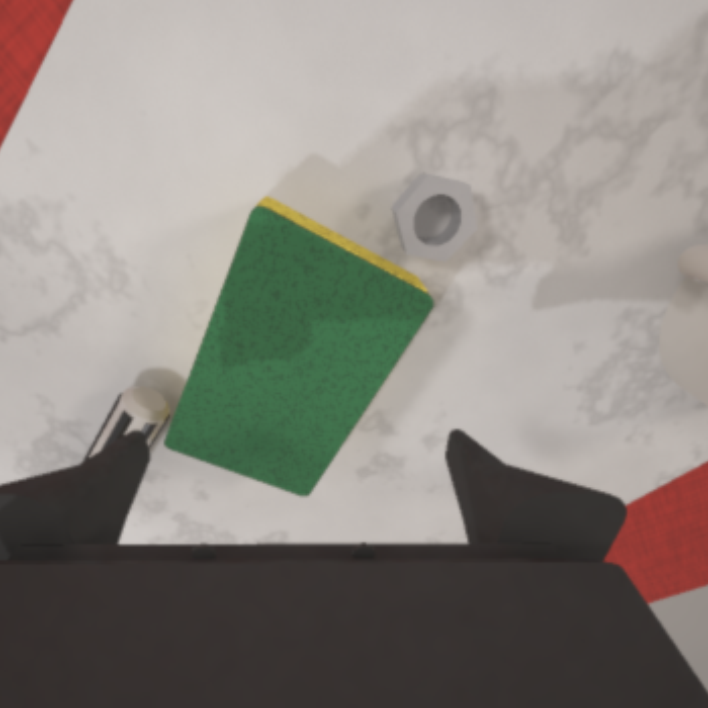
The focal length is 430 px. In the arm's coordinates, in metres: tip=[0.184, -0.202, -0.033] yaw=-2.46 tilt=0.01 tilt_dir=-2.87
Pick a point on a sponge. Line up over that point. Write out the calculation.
Sponge: pixel (294, 350)
Going straight down, the gripper lands at: (301, 387)
Gap right in the image ≈ -0.003 m
Gap up in the image ≈ 0.015 m
Image right, in the arm's axes = (cos(yaw), sin(yaw)) = (cos(-2.46), sin(-2.46)) = (-0.777, -0.630)
Image up, in the arm's axes = (-sin(yaw), cos(yaw)) = (0.630, -0.777)
Move = gap right * image right + gap up * image up = -0.003 * (-0.777, -0.630) + 0.015 * (0.630, -0.777) = (0.012, -0.010) m
Target = tip + move = (0.184, -0.202) + (0.012, -0.010) = (0.196, -0.212) m
Length of the move = sqrt(0.012^2 + (-0.010)^2) = 0.016 m
Lined up before moving (within 0.02 m)? 0.016 < 0.02, so yes
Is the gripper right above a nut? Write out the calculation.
Nut: pixel (452, 229)
Going straight down, the gripper lands at: (301, 387)
Gap right in the image ≈ 0.056 m
Gap up in the image ≈ 0.054 m
Image right, in the arm's axes = (cos(yaw), sin(yaw)) = (cos(-2.46), sin(-2.46)) = (-0.777, -0.630)
Image up, in the arm's axes = (-sin(yaw), cos(yaw)) = (0.630, -0.777)
Move = gap right * image right + gap up * image up = 0.056 * (-0.777, -0.630) + 0.054 * (0.630, -0.777) = (-0.009, -0.077) m
Target = tip + move = (0.184, -0.202) + (-0.009, -0.077) = (0.175, -0.279) m
Length of the move = sqrt((-0.009)^2 + (-0.077)^2) = 0.078 m
Lined up (within 0.02 m)? 0.078 >= 0.02, so no
